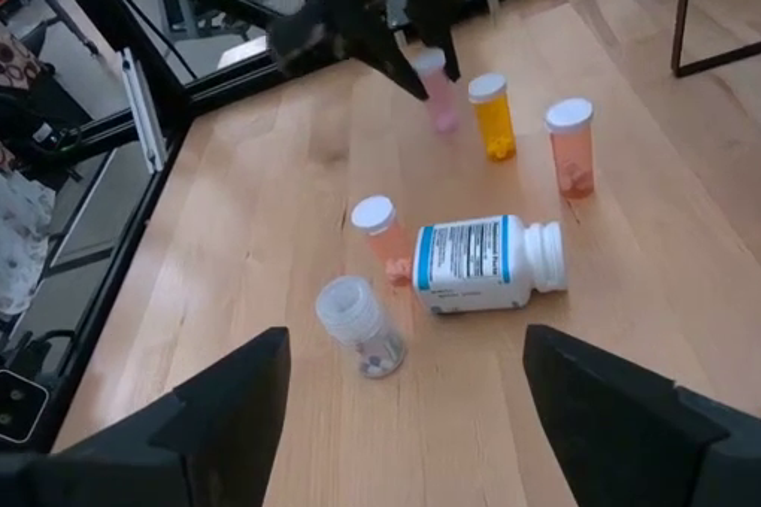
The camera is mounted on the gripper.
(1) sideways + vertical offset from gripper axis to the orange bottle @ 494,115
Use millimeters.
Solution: In the gripper frame, pointing the fingers straight at the orange bottle @ 494,115 calls for a shift of 77 mm to the right and 37 mm up.
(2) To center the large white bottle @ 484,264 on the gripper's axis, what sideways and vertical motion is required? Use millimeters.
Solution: You'd move 52 mm to the right and 36 mm down.
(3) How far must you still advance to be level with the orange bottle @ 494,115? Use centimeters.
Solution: 26.2 cm or so.
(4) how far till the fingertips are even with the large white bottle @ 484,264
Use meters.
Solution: It's 0.154 m.
